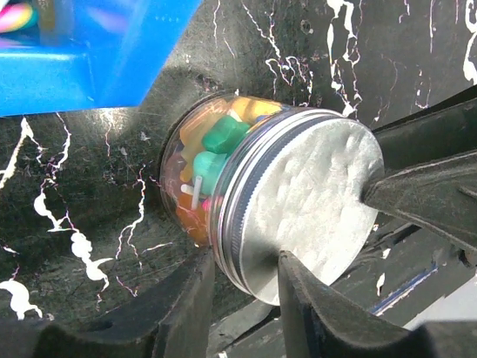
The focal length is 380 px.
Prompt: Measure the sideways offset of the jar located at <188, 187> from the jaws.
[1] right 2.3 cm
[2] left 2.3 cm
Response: 2

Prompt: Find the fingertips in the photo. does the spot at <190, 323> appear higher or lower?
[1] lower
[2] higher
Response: 1

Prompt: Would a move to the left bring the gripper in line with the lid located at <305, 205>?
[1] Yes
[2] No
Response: 2

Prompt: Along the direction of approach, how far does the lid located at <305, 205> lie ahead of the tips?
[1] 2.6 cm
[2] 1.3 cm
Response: 2

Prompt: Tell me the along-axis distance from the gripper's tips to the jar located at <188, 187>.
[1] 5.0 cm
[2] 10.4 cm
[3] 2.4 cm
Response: 3

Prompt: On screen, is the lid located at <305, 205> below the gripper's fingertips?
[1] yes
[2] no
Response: 2

